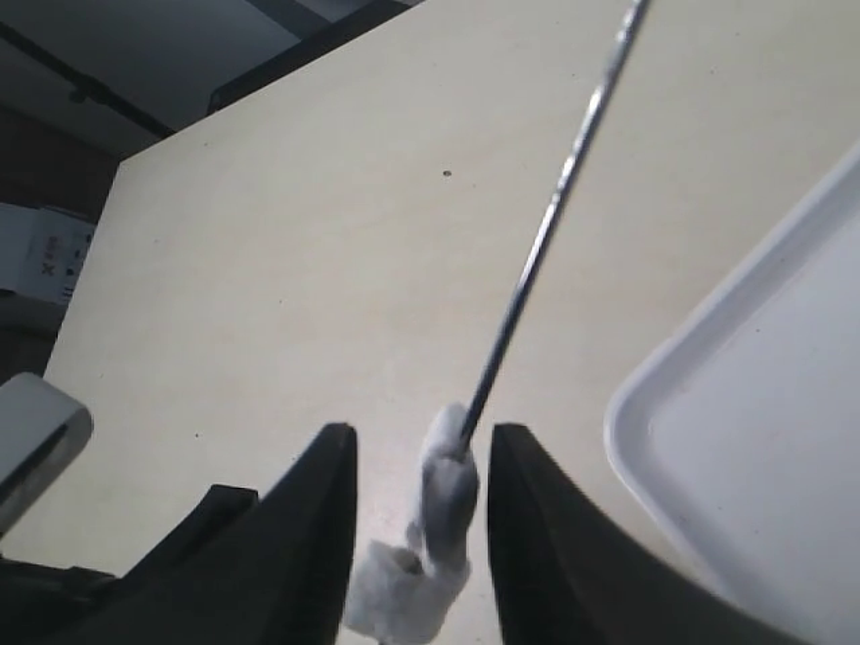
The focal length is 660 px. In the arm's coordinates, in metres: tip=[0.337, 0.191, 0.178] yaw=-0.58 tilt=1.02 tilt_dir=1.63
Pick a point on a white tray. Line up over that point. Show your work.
White tray: pixel (733, 430)
Where the gripper would land: (778, 528)
Gap right in the picture: about -0.011 m
Gap up in the picture: about 0.038 m
Picture right, in the arm's axes = (cos(yaw), sin(yaw)) = (cos(-0.58), sin(-0.58)) = (0.836, -0.548)
Picture up, in the arm's axes = (-sin(yaw), cos(yaw)) = (0.548, 0.836)
Move = gap right * picture right + gap up * picture up = -0.011 * (0.836, -0.548) + 0.038 * (0.548, 0.836) = (0.012, 0.038) m
Target = tip + move = (0.337, 0.191) + (0.012, 0.038) = (0.349, 0.229) m
Distance to move = sqrt(0.012^2 + 0.038^2) = 0.040 m
Lined up before moving (within 0.02 m)? 0.040 >= 0.02, so no
